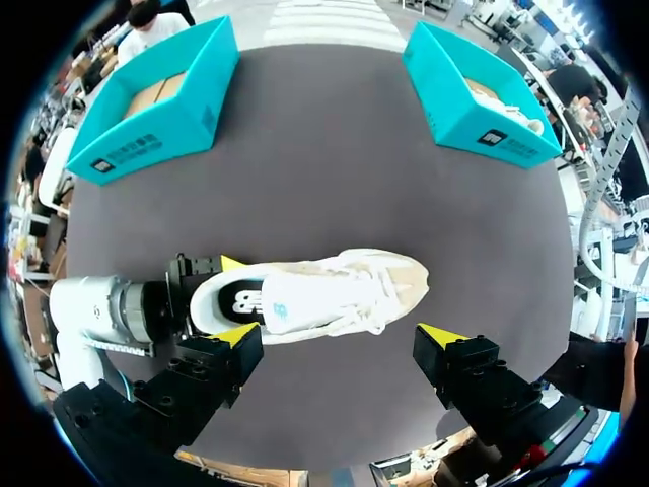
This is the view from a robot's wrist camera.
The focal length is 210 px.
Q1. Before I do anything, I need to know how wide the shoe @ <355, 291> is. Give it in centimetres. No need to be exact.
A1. 8

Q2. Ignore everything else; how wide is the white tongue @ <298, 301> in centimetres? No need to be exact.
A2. 5

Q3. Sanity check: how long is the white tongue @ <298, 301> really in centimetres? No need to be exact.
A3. 10

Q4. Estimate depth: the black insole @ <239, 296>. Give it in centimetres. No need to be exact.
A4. 24

